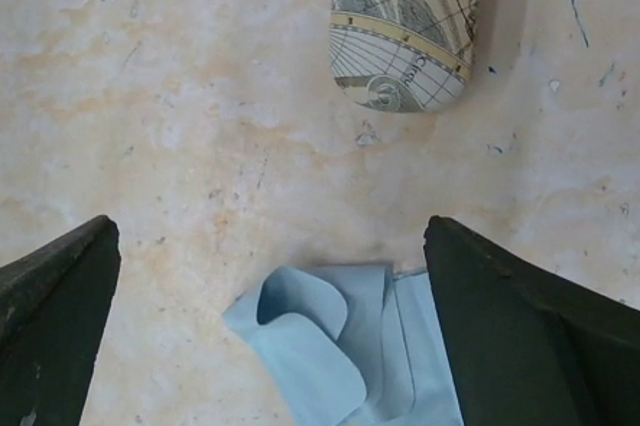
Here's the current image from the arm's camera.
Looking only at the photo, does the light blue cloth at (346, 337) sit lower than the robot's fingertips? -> Yes.
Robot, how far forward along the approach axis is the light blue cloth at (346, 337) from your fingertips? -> About 1.9 cm along the axis.
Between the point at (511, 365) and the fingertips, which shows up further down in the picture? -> In the picture, the point at (511, 365) appears further down.
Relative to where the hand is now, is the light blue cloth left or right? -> Easy: right.
